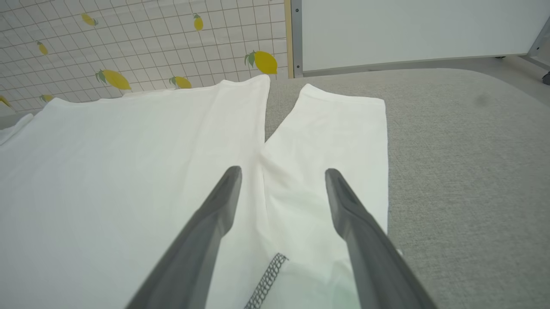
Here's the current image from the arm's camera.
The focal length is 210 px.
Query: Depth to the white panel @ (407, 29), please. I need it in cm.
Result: About 88.4 cm.
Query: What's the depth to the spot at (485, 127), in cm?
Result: It's about 21.3 cm away.
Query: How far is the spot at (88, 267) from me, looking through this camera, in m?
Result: Approximately 0.142 m.
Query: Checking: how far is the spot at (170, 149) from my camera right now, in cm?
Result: Somewhere near 22.1 cm.
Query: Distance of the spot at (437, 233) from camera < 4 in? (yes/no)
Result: no
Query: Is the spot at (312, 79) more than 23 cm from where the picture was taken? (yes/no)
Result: yes
